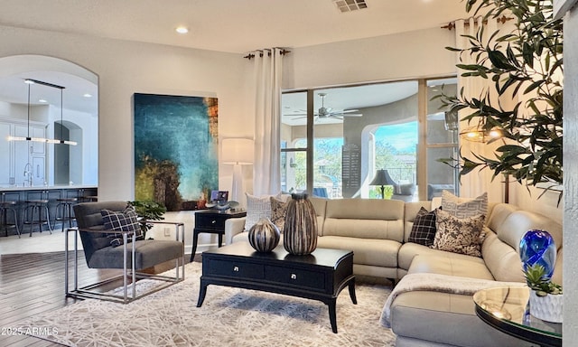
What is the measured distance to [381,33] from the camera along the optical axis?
492 cm

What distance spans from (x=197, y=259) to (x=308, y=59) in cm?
327

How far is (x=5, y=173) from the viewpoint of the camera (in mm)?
9281

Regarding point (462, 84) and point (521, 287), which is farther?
point (462, 84)

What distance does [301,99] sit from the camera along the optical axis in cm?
570

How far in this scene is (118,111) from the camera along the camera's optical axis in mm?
5223

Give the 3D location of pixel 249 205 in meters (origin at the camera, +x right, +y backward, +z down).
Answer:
(-0.50, -4.68, 0.40)

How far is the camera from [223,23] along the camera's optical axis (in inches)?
182

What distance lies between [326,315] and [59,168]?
34.9ft

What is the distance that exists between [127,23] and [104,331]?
3647 millimetres

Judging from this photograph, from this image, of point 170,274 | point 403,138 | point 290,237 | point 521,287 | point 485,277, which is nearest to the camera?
point 521,287

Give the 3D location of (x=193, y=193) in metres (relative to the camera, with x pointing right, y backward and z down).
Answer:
(-1.42, -5.54, 0.30)

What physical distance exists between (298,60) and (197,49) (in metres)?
1.54

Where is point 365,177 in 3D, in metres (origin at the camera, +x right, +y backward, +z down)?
(1.11, -5.37, 0.06)

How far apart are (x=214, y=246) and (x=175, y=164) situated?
4.50 ft

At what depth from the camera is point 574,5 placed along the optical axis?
2.25ft

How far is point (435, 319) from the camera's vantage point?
6.36 ft

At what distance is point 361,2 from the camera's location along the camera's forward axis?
3994 millimetres

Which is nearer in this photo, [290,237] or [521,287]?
[521,287]

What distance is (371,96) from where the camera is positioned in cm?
531

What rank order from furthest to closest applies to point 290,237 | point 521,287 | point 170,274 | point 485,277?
point 170,274 → point 290,237 → point 485,277 → point 521,287

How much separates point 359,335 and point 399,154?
300cm

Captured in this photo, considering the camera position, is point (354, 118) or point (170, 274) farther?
point (354, 118)
